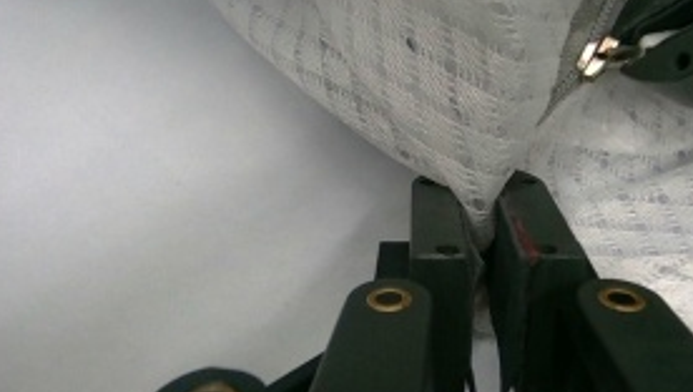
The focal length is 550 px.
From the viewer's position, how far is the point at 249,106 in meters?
0.13

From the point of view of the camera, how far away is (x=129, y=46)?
135 mm

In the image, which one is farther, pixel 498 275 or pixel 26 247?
pixel 26 247

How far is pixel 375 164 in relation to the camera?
4.74 inches

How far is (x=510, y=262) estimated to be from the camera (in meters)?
0.08

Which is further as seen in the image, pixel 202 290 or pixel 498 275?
pixel 202 290

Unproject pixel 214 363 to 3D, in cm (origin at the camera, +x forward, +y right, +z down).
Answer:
(10.8, -2.5, 3.2)

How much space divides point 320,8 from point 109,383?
8.0 centimetres

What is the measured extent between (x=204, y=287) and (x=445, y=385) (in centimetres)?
5.8

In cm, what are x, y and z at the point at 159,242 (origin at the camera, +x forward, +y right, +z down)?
(11.8, -3.8, 1.0)

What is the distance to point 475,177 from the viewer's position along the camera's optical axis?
0.09 meters

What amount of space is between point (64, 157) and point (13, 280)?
0.03 meters

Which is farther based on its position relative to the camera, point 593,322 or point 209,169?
point 209,169

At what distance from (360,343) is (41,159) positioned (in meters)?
0.10

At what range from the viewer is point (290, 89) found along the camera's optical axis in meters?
0.13

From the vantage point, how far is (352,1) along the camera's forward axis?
8.6 centimetres

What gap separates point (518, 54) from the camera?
0.08 metres

